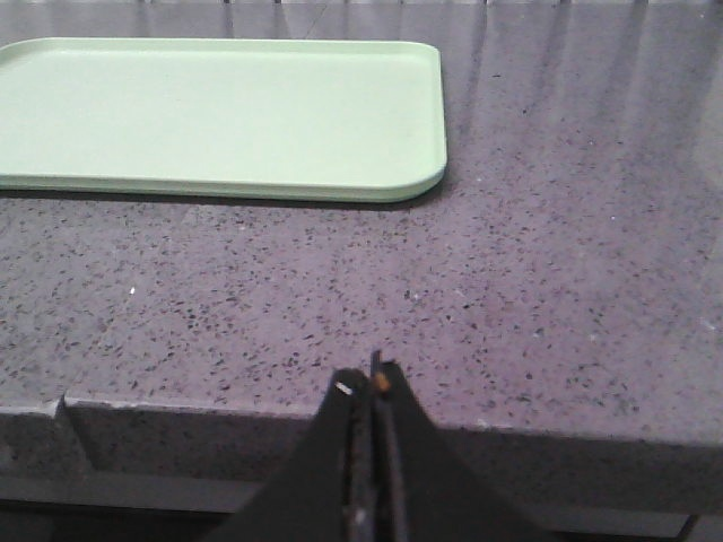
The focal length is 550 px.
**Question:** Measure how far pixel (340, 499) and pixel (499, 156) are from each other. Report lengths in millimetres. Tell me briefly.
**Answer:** Estimated: 280 millimetres.

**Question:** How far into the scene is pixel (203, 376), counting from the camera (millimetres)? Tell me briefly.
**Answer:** 186 millimetres from the camera.

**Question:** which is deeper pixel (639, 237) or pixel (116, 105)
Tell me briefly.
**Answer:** Pixel (116, 105) is the more distant one.

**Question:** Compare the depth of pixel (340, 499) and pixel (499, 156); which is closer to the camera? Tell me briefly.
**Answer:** Pixel (340, 499) is nearer.

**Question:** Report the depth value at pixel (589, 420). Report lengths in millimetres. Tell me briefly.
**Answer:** It's 169 millimetres away.

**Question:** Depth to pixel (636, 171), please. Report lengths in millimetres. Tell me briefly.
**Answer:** 302 millimetres or so.

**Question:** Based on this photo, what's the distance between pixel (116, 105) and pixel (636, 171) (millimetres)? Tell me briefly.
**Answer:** approx 332 millimetres

